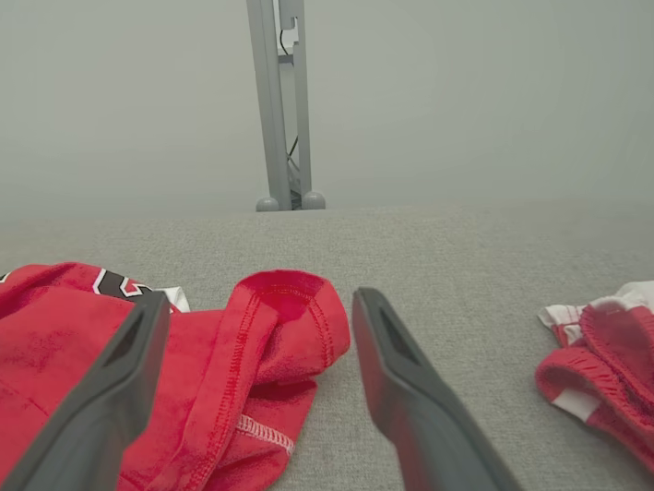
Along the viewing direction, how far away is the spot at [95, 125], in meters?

0.676 meters

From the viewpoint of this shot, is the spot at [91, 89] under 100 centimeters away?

yes

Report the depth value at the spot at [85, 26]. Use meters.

0.604 meters

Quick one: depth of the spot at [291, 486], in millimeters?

208 millimeters

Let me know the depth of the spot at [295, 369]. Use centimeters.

22.2 centimeters

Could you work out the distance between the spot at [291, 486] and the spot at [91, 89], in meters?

0.655 meters

